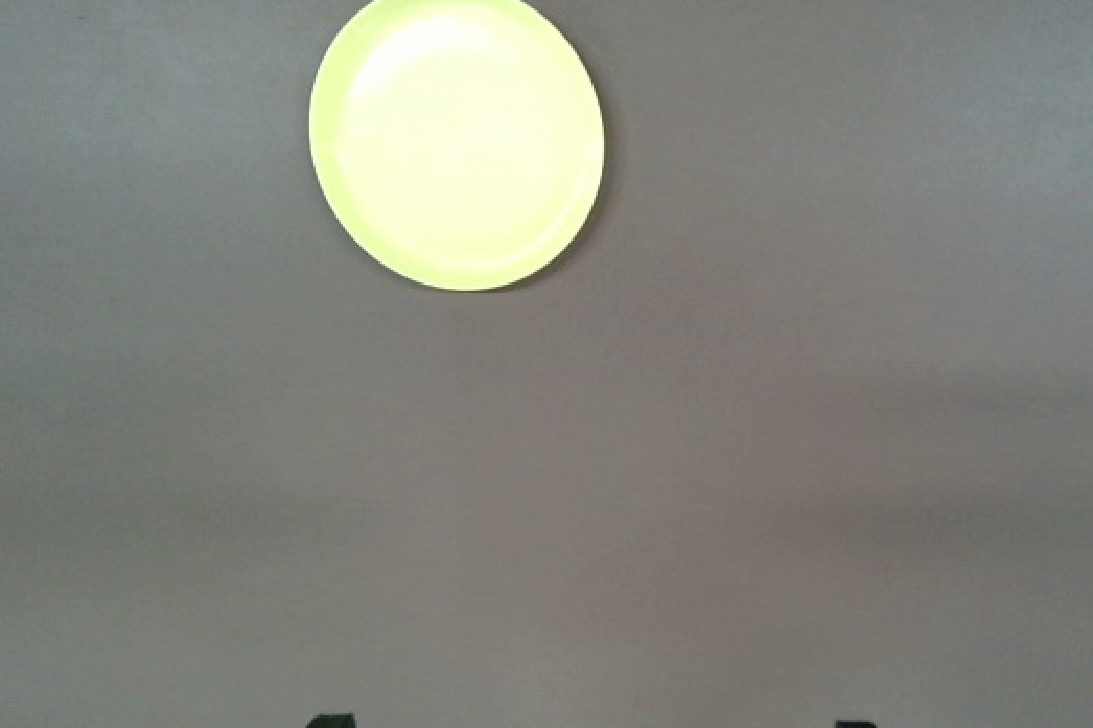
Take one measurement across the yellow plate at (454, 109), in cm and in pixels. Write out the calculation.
Real span ≈ 18.5 cm
Opposite edges: (310, 135), (602, 135)
Apparent span = 602 − 310 = 292 px
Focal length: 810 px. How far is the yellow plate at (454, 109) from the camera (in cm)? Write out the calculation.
Depth = focal length × real span ÷ apparent span = 810 × 18.5 ÷ 292 = 51.3 cm
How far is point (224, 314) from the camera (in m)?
0.554
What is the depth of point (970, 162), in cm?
53.8
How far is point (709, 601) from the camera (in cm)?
63.2
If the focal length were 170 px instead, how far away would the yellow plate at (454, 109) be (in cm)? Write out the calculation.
Depth = focal length × real span ÷ apparent span = 170 × 18.5 ÷ 292 = 10.8 cm
